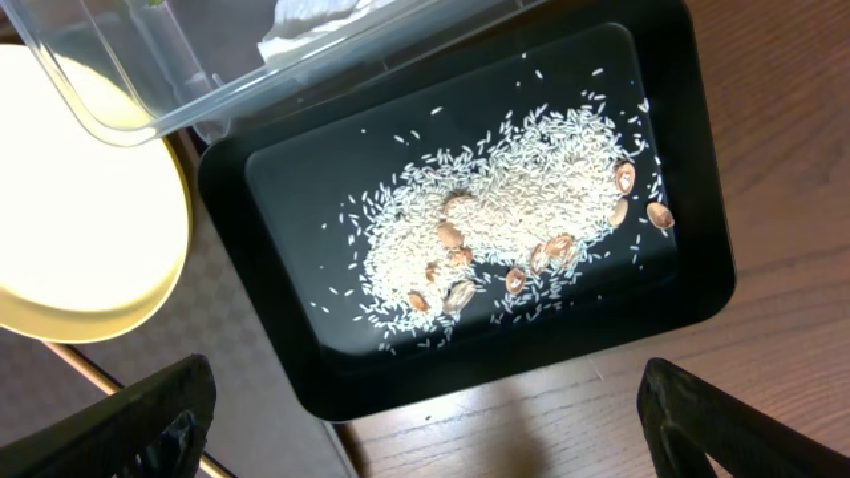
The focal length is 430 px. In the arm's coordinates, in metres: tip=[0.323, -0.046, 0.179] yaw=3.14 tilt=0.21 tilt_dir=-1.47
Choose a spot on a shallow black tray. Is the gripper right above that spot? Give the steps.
Shallow black tray: at (282, 171)
Going straight down, the gripper lands at: (429, 226)
Error right in the picture ≈ -0.094 m
Error up in the picture ≈ 0.035 m
Picture right, in the arm's axes = (cos(yaw), sin(yaw)) = (cos(3.14), sin(3.14)) = (-1.000, 0.002)
Picture up, in the arm's axes = (-sin(yaw), cos(yaw)) = (-0.002, -1.000)
Move = error right · picture right + error up · picture up = -0.094 · (-1.000, 0.002) + 0.035 · (-0.002, -1.000) = (0.094, -0.035) m
Target = tip + move = (0.323, -0.046) + (0.094, -0.035) = (0.417, -0.081) m
Distance to move = √(0.094² + (-0.035)²) = 0.100 m
Lined up (within 0.02 m)? 0.100 ≥ 0.02, so no
